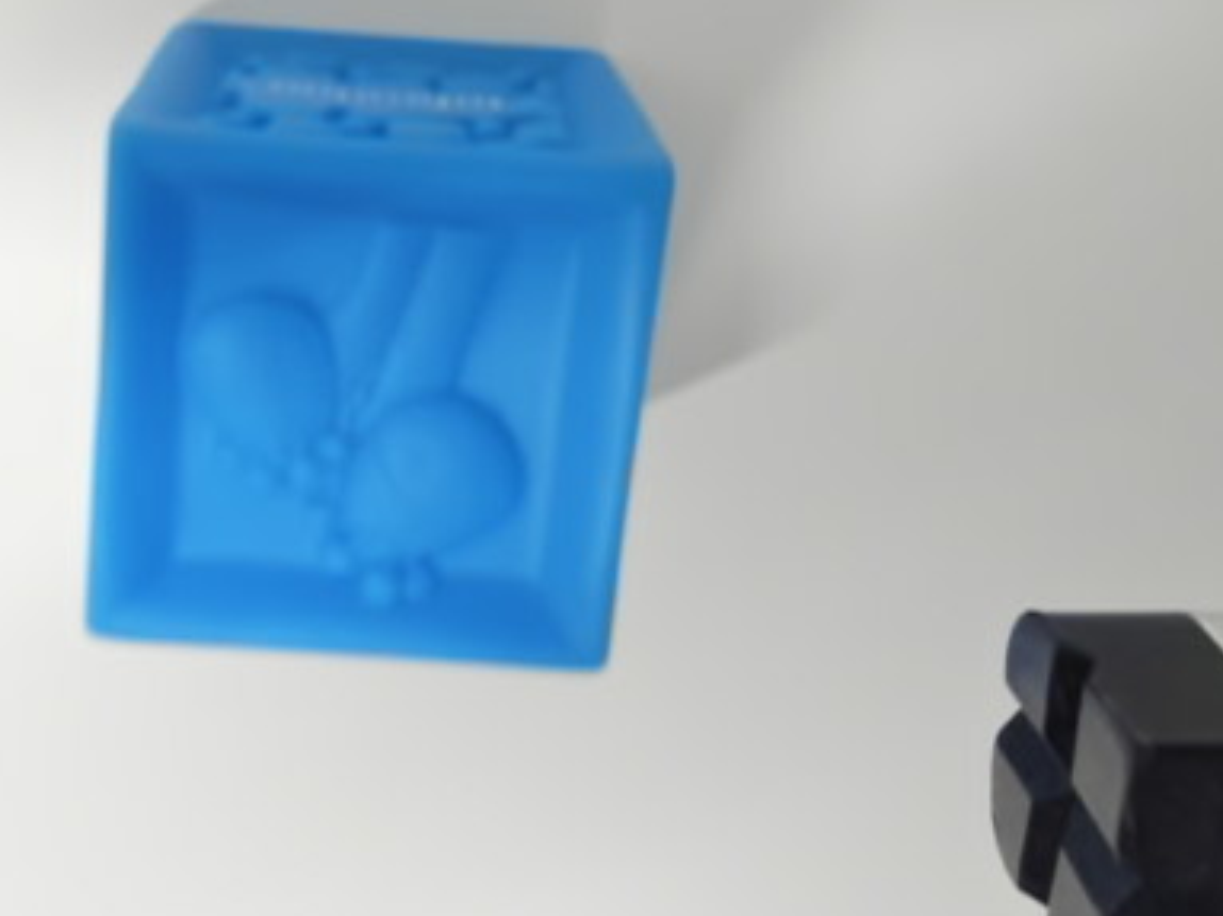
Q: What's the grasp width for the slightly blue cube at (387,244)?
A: 5.2 centimetres.
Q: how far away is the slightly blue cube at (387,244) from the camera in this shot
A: 15.4 centimetres.
